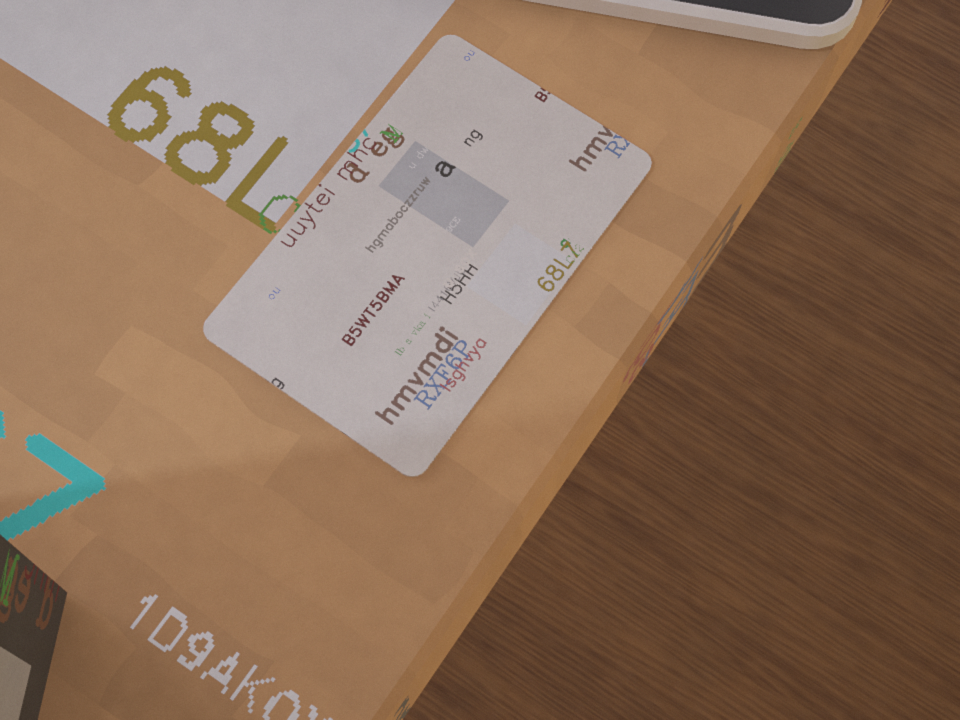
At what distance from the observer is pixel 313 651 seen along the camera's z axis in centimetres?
28.2

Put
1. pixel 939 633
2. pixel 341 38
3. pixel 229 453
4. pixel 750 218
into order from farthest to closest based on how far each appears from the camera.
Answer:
1. pixel 750 218
2. pixel 939 633
3. pixel 341 38
4. pixel 229 453

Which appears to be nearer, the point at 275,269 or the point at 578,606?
the point at 275,269

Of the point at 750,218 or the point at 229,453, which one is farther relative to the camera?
the point at 750,218

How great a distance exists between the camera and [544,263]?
0.31m

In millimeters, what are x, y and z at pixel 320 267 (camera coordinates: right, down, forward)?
(-32, -19, 308)

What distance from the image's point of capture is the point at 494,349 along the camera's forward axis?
302 mm

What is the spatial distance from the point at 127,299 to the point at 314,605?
74mm

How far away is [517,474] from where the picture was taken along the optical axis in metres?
0.29

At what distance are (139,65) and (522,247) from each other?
0.09 meters

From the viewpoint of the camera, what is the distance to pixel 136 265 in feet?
1.01

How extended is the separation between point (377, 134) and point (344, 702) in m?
0.12

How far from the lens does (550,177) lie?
0.32 m

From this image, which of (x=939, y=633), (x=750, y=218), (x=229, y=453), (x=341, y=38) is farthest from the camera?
(x=750, y=218)

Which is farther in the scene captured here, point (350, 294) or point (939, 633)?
point (939, 633)

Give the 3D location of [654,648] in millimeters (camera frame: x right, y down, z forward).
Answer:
(111, 183, 965)

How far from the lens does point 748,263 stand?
1.06 meters

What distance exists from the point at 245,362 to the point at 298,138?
5.1 centimetres

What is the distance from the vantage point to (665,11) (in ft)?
1.06

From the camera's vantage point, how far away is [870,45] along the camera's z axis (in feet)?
3.69

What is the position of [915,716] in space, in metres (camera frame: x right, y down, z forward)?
(0.273, 0.224, 0.953)

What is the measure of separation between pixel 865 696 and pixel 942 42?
48.8 cm
